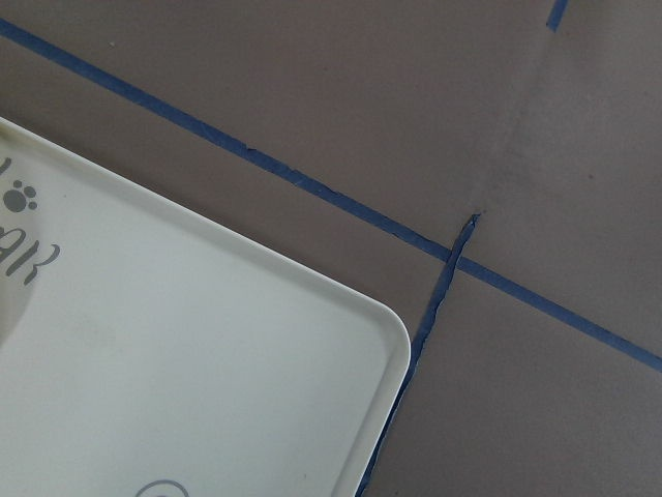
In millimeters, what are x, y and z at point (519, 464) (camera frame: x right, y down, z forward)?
(136, 153, 346)

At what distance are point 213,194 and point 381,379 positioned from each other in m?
0.17

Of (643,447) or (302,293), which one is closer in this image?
(302,293)

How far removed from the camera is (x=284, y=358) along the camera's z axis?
31.9cm

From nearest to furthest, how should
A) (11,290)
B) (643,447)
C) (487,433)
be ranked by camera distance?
(11,290) < (487,433) < (643,447)

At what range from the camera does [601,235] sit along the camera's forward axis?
14.80 inches

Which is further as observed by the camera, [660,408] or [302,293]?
[660,408]

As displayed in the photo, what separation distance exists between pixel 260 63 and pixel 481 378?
0.895ft

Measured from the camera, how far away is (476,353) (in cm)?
34.7

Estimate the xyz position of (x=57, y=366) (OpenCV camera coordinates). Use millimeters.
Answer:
(-167, 70, 293)

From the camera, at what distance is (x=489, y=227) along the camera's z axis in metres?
0.36

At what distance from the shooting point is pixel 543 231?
0.37 meters

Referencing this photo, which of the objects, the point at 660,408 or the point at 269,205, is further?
the point at 660,408

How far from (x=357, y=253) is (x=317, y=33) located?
16.1 centimetres

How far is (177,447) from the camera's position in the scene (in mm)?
302

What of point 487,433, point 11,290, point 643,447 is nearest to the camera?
point 11,290

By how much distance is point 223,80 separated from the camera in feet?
1.08

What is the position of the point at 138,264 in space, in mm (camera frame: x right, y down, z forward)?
(-123, 8, 307)

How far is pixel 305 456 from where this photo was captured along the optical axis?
316mm

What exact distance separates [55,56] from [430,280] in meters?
0.29

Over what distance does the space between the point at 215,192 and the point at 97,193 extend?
0.07 metres

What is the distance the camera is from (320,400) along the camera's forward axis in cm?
32.1

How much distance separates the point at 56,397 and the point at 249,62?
0.25 metres
